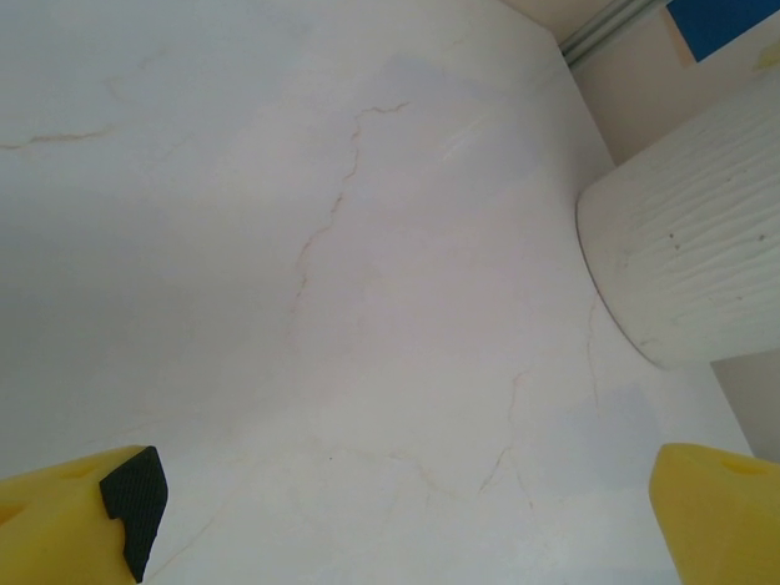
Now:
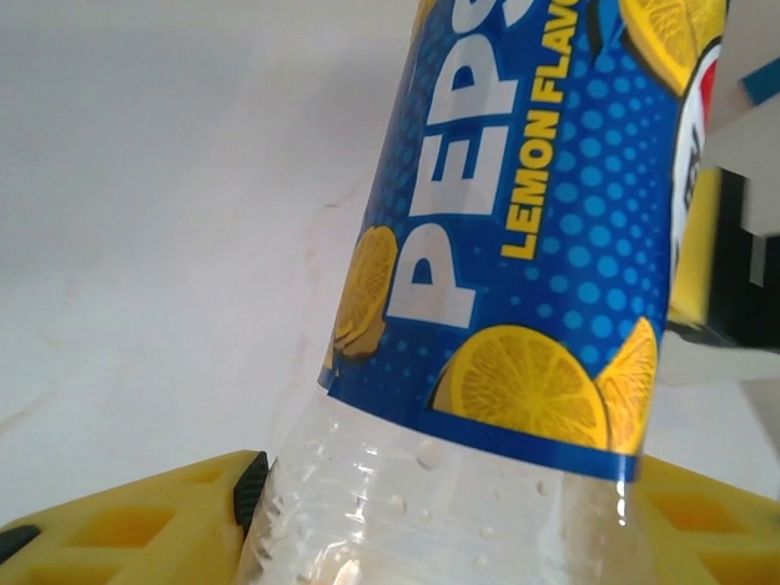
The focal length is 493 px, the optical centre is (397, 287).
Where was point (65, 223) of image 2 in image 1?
[147, 17]
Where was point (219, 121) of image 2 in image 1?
[291, 8]
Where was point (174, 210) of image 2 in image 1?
[242, 50]
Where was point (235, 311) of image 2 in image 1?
[283, 147]
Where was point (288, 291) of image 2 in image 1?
[333, 153]
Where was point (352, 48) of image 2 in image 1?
[407, 11]
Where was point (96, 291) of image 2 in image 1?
[163, 76]
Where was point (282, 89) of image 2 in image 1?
[346, 11]
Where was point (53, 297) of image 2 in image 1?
[123, 63]
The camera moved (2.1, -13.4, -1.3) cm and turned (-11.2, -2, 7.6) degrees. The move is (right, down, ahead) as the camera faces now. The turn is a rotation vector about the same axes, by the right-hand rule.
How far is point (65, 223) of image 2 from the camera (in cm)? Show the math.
Same point in image 1: (147, 17)
Lens distortion: small
With the camera's turn undone = (147, 17) rotated by (11.2, 2, -7.6) degrees = (93, -77)
Disparity in y = -77 − 223 = -300 px
Pixels from centre = -77 − 287 = -364 px
Depth = (focal length × move down − pixels from centre × move ahead) ÷ disparity = (493 × (-13.4) − (-364) × (-1.3)) ÷ (-300) = (-6606.2 − 473.2) ÷ (-300) = -7079.4 ÷ (-300) = 23.6 cm
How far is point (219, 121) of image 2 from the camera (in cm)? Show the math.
Same point in image 1: (291, 8)
Lens distortion: small
With the camera's turn undone = (291, 8) rotated by (11.2, 2, -7.6) degrees = (247, -115)
Disparity in y = -115 − 121 = -236 px
Pixels from centre = -115 − 287 = -402 px
Depth = (focal length × move down − pixels from centre × move ahead) ÷ disparity = (493 × (-13.4) − (-402) × (-1.3)) ÷ (-236) = (-6606.2 − 522.6) ÷ (-236) = -7128.8 ÷ (-236) = 30.2 cm
